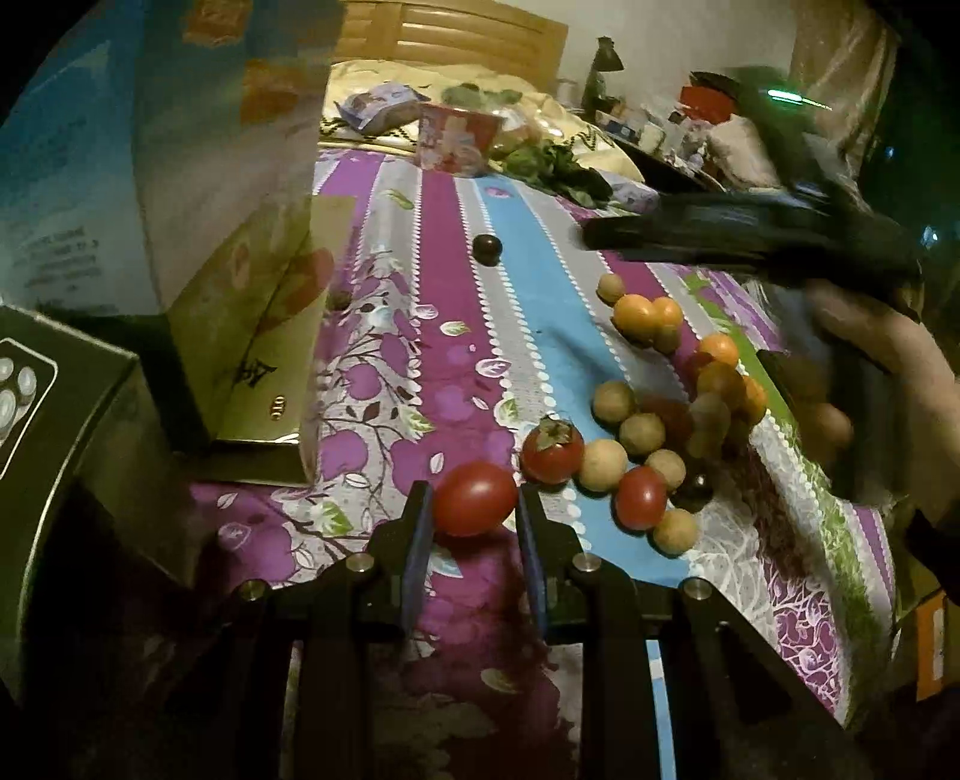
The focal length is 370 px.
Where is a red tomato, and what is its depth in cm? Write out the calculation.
Position in the image: (473, 505)
Endpoints: (471, 461), (478, 536)
Size in the image = √((478 - 471)² + (536 - 461)²) = 75 px
Physical size ≈ 2.5 cm
Distance = focal length · physical size / size in the image = 370 · 2.5 / 75 = 12.3 cm
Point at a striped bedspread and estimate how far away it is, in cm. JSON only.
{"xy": [528, 288], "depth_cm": 27.4}
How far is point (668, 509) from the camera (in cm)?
17.4
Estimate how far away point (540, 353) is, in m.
0.224
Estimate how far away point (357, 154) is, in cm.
43.1
